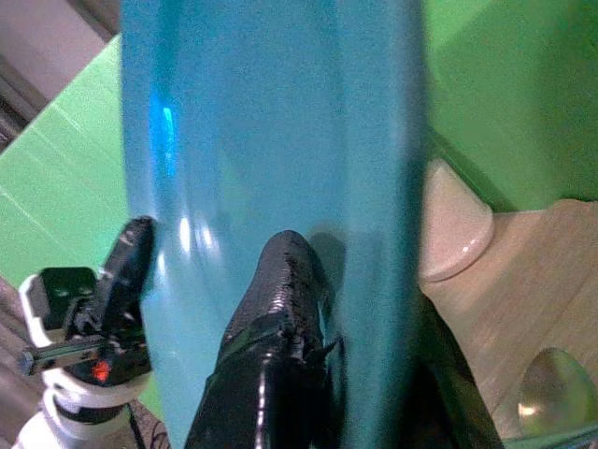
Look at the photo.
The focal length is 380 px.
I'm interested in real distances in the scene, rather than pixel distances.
Point (447, 350) lies at a distance from point (560, 374) of about 24 cm.
The camera sees point (98, 153) at a depth of 52 cm.
Point (121, 239) lies at roughly 22 cm from the camera.
In camera coordinates, point (480, 253) has a depth of 40 cm.
